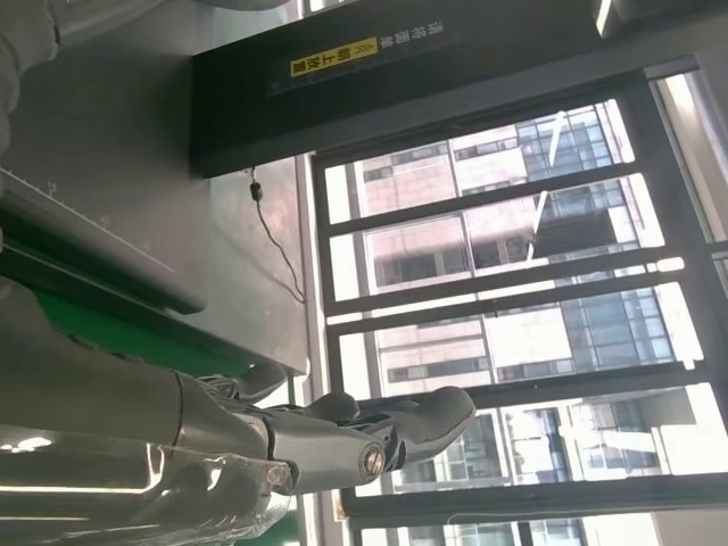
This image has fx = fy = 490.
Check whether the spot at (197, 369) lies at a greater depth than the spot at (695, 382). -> no
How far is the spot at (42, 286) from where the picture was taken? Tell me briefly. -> The spot at (42, 286) sits 358 mm from the camera.
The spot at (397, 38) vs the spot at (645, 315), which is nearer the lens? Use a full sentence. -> In this photo, of the spot at (397, 38) and the spot at (645, 315), the one closer to the camera is the spot at (397, 38).
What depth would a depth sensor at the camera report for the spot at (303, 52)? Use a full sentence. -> Looking through the camera, the spot at (303, 52) is about 490 mm away.
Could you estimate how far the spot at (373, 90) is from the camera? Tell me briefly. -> The depth at the spot at (373, 90) is 458 mm.
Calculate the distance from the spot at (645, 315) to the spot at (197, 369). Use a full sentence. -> The distance from the spot at (645, 315) to the spot at (197, 369) is 2289 mm.
